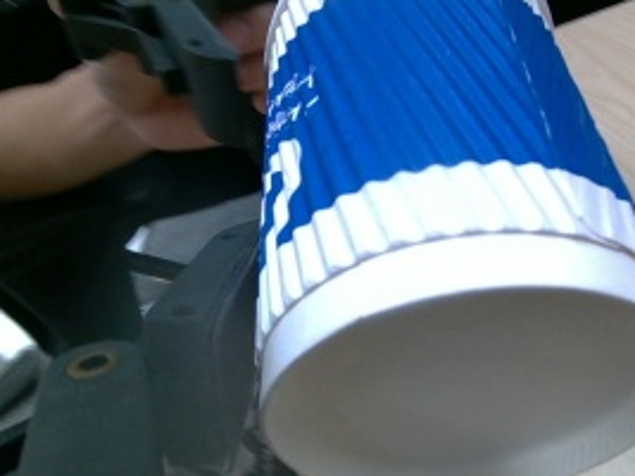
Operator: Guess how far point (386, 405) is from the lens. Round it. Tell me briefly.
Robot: Relative to the camera, point (386, 405) sits at a depth of 7 centimeters.
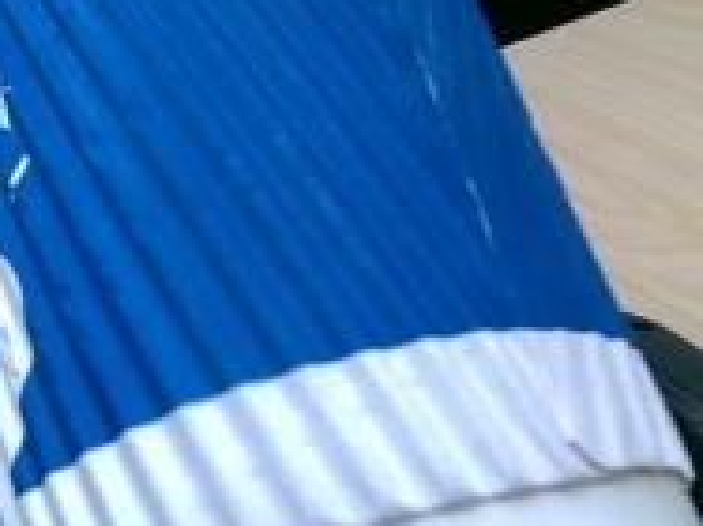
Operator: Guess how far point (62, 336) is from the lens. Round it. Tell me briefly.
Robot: Relative to the camera, point (62, 336) sits at a depth of 6 centimeters.
